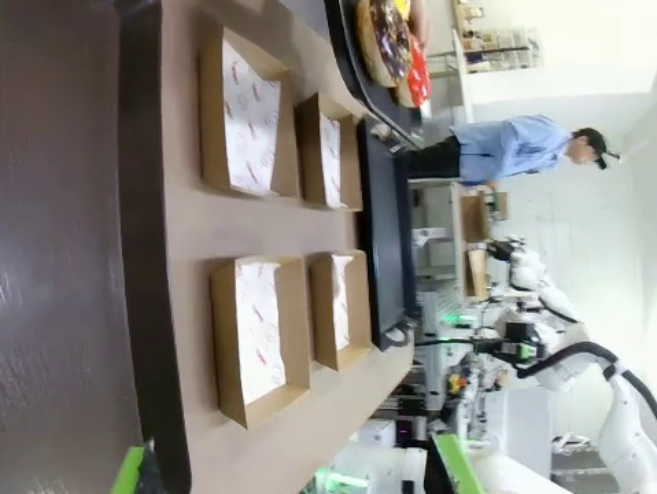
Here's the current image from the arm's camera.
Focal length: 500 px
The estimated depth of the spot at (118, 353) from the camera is 309 millimetres.
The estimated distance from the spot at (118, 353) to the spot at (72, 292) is 57 millimetres.
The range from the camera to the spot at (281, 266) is 527 millimetres.
